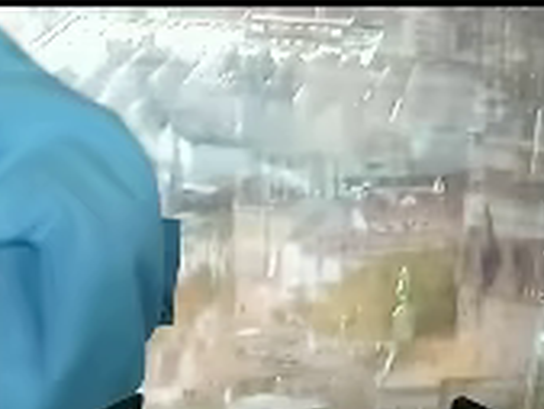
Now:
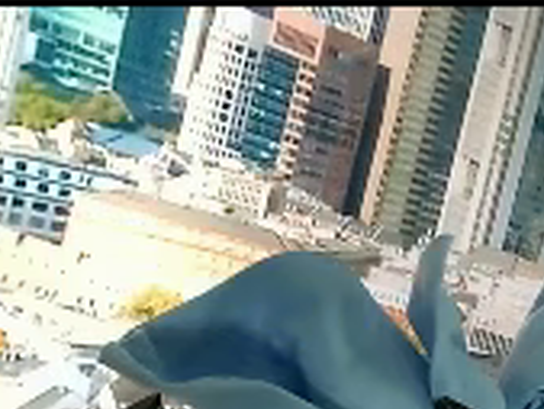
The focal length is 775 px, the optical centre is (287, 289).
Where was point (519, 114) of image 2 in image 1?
out of view
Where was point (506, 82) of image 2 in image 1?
out of view
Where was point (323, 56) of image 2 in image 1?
out of view
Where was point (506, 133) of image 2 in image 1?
out of view
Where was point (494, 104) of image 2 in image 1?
out of view
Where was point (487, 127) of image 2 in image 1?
out of view
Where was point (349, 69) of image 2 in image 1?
out of view
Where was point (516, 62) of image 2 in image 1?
out of view
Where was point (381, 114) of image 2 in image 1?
out of view
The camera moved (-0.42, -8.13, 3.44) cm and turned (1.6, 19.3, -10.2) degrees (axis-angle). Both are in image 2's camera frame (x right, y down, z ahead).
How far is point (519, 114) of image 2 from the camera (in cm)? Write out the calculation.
In image 1: out of view, so can't triangulate
Estimated depth: about 48.3 cm
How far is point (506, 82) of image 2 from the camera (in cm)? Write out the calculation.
In image 1: out of view, so can't triangulate
Estimated depth: about 47.3 cm
